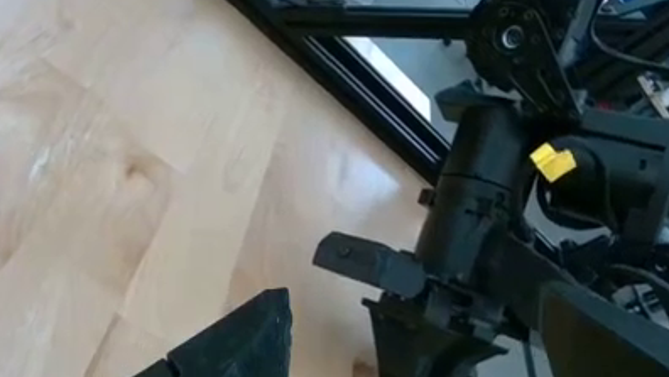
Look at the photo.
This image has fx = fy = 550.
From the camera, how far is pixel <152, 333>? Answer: 24.7 cm
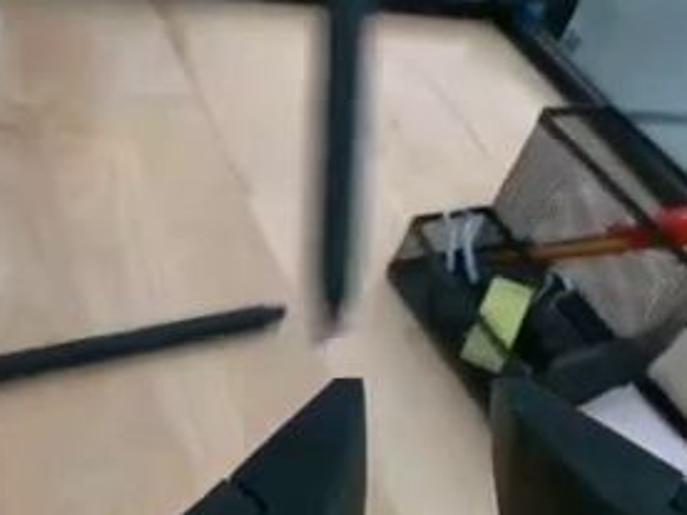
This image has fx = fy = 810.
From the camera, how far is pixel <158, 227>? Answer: 38.9 cm
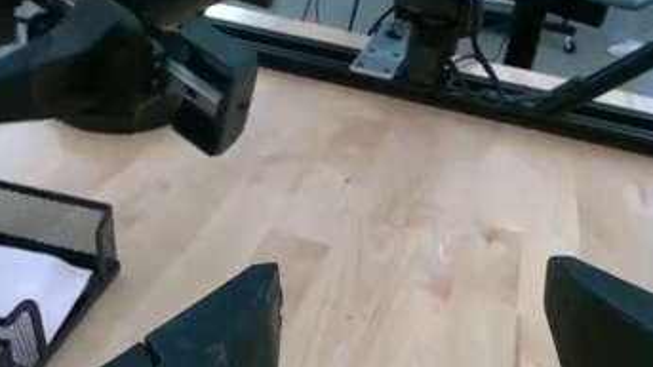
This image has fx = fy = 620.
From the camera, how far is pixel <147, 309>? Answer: 39.0 cm
